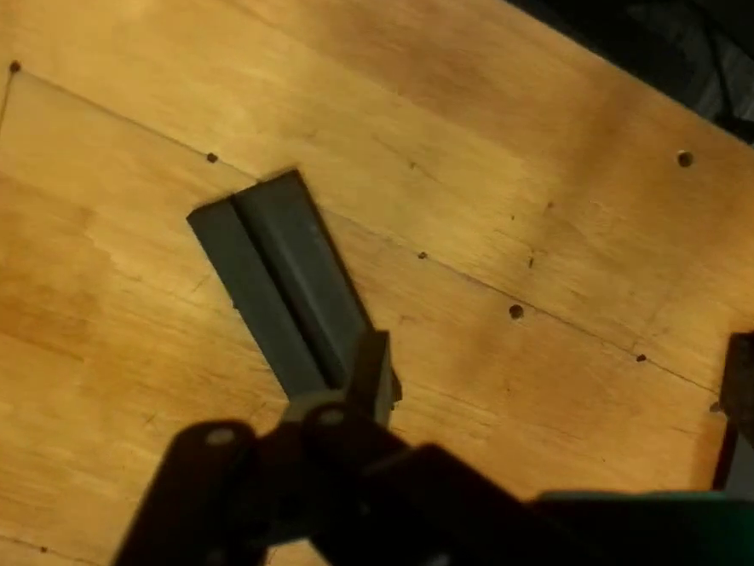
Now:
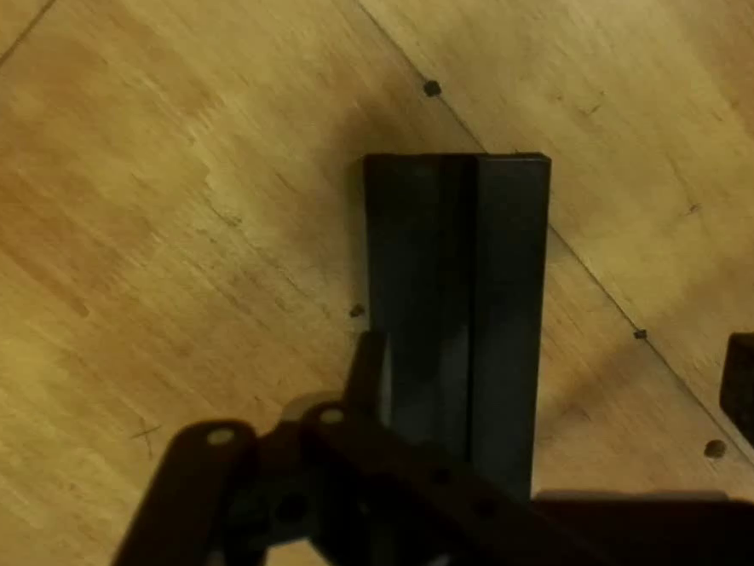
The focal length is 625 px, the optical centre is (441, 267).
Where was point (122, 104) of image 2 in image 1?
[45, 235]
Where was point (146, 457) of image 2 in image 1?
[157, 434]
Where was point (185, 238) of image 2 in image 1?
[115, 297]
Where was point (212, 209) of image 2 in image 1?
[122, 275]
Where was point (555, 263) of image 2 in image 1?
[341, 231]
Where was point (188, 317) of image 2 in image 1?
[140, 343]
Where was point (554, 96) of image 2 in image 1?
[286, 133]
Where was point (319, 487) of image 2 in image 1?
on the gripper
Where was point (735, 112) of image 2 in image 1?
[405, 96]
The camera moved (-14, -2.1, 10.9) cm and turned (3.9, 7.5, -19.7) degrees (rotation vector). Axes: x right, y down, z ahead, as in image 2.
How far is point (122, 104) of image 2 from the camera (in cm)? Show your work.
Same point in image 1: (45, 235)
Lens distortion: small
Corrected for the turn = (45, 235) rotated by (-3.9, -7.5, 19.7) degrees = (-44, 118)
Shift in x = -44 - 122 = -166 px
Pixels from centre = -44 - 441 = -485 px
Depth = (focal length * move right - pixels from centre * move ahead) / shift = (625 * (-14) - (-485) * 10.9) / (-166) = (-8750 - (-5286.5)) / (-166) = -3463.5 / (-166) = 20.9 cm
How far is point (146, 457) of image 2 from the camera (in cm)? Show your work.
Same point in image 1: (157, 434)
Lens distortion: small
Corrected for the turn = (157, 434) rotated by (-3.9, -7.5, 19.7) degrees = (-5, 363)
Shift in x = -5 - 146 = -151 px
Pixels from centre = -5 - 441 = -446 px
Depth = (focal length * move right - pixels from centre * move ahead) / shift = (625 * (-14) - (-446) * 10.9) / (-151) = (-8750 - (-4861.4)) / (-151) = -3888.6 / (-151) = 25.8 cm
